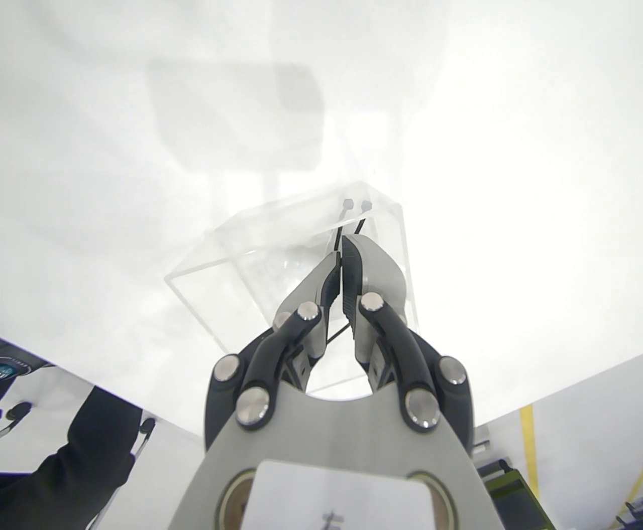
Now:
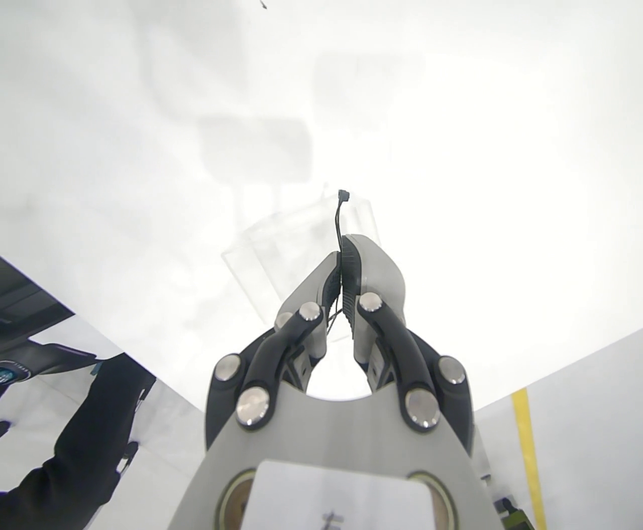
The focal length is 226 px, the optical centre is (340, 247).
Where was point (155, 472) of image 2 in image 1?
[173, 443]
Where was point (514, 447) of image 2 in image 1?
[513, 416]
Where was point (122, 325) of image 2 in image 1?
[81, 353]
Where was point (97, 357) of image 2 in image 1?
hidden
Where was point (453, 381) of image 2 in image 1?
on the gripper
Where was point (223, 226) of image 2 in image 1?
[191, 228]
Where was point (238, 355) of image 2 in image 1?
on the gripper
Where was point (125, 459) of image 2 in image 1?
[143, 435]
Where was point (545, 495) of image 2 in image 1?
[540, 457]
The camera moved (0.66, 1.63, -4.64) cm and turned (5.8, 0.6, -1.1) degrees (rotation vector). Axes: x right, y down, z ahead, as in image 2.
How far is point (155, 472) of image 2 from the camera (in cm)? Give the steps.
Same point in image 1: (173, 443)
Lens distortion: small
With the camera's turn undone = (173, 443) rotated by (-5.8, -0.6, 1.1) degrees = (148, 485)
Shift in y = 485 − 472 = 13 px
Pixels from centre = 485 − 247 = 238 px
Depth = (focal length × move down − pixels from centre × move ahead) / shift = (226 × 1.63 − 238 × (-4.64)) / 13 = (368.38 − (-1104.32)) / 13 = 1472.7 / 13 = 113.3 cm
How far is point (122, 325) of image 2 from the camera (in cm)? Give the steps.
Same point in image 1: (81, 353)
Lens distortion: small
With the camera's turn undone = (81, 353) rotated by (-5.8, -0.6, 1.1) degrees = (59, 378)
Shift in x = 59 − 122 = -63 px
Pixels from centre = 59 − 340 = -281 px
Depth = (focal length × move right − pixels from centre × move ahead) / shift = (226 × 0.66 − (-281) × (-4.64)) / (-63) = (149.16 − 1303.84) / (-63) = -1154.68 / (-63) = 18.3 cm
